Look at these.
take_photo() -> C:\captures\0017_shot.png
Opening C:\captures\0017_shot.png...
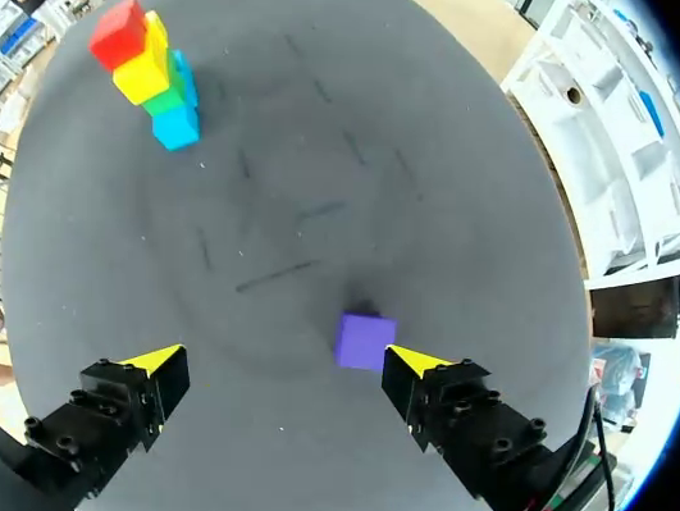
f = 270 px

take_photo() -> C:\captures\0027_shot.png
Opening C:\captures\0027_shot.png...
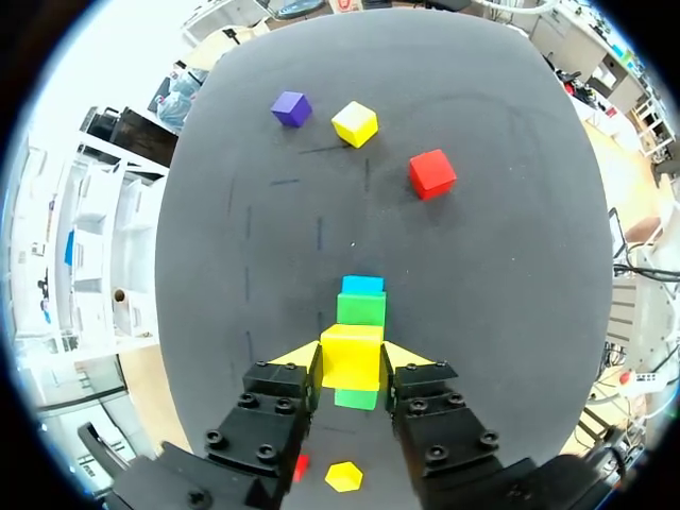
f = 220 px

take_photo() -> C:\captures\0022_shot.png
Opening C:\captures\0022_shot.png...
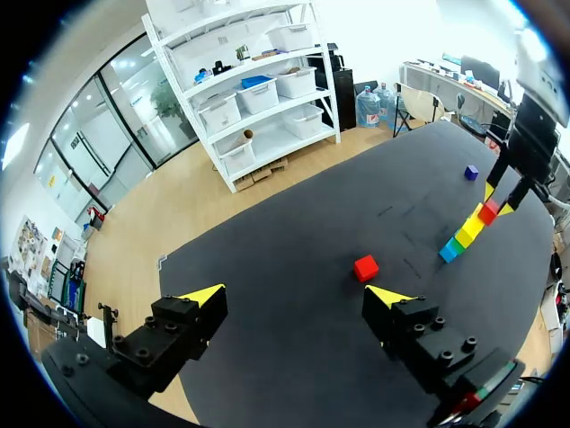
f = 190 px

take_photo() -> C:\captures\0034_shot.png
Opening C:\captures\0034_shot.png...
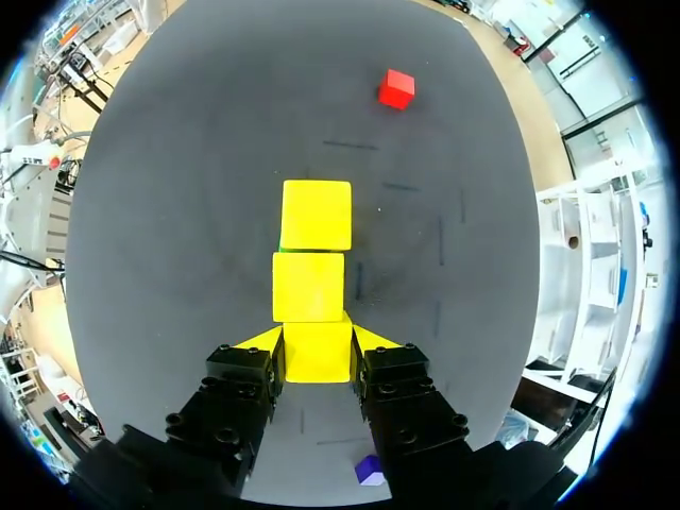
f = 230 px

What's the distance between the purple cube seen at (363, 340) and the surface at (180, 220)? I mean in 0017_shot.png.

0.153m

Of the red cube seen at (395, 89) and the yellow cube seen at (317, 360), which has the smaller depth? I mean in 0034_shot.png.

the yellow cube

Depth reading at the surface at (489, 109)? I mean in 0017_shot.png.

0.220m

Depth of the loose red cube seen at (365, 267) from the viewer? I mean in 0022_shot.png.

0.267m

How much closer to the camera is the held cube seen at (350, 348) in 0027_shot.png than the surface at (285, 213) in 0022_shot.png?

0.306m

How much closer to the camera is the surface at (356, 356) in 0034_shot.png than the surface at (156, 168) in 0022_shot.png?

2.423m

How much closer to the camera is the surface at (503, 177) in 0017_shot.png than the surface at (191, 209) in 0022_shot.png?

1.421m

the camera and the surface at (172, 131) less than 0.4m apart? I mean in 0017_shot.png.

yes

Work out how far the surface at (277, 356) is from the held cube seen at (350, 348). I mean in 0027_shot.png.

0.145m

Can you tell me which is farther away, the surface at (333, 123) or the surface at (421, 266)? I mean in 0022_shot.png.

the surface at (333, 123)

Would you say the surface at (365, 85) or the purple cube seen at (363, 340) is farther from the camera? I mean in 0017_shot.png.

the surface at (365, 85)

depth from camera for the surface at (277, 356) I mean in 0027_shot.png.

0.211m

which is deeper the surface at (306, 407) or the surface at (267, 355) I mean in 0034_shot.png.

the surface at (306, 407)

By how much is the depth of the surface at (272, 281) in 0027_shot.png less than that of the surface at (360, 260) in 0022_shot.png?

0.062m

